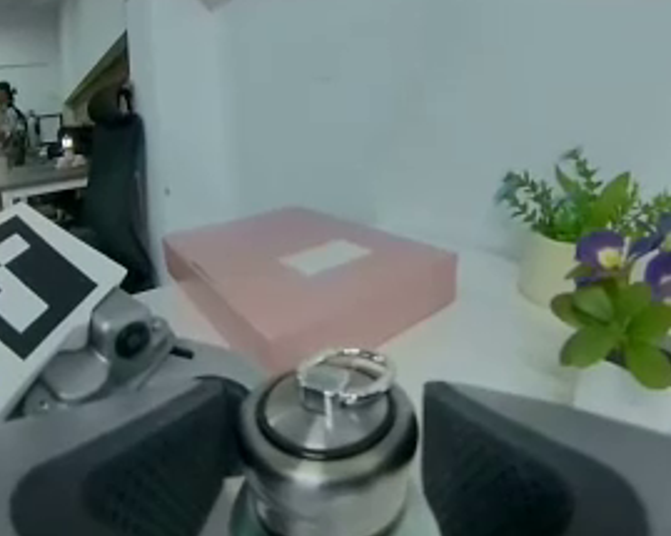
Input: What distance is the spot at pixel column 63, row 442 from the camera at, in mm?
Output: 57 mm
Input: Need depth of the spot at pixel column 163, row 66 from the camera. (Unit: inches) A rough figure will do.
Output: 39 in
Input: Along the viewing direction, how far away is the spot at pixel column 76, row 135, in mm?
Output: 2088 mm
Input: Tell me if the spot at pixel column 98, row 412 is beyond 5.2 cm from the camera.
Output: yes
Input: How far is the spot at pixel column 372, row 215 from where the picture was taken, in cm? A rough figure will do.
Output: 74 cm
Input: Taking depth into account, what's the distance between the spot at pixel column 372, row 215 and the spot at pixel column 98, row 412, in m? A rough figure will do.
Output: 0.70 m
